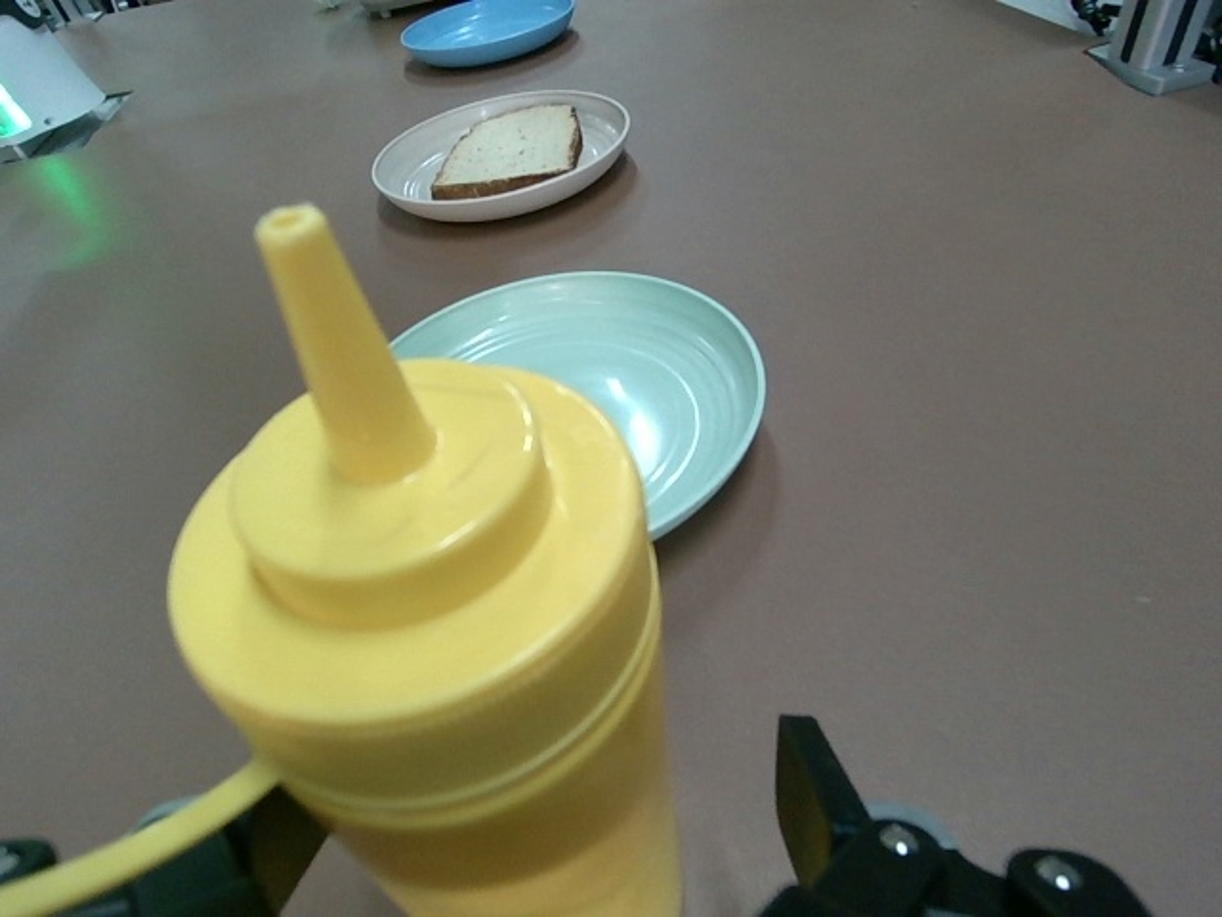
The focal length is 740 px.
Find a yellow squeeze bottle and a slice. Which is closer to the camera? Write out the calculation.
Yellow squeeze bottle: pixel (417, 610), depth ≈ 7.7 cm
Slice: pixel (520, 148), depth ≈ 56.3 cm
Compare the depths: 7.7 < 56.3
Answer: yellow squeeze bottle
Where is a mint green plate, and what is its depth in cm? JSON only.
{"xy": [659, 354], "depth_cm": 37.1}
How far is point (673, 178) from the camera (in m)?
0.53
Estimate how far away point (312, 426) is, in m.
0.09
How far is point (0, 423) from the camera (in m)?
0.44
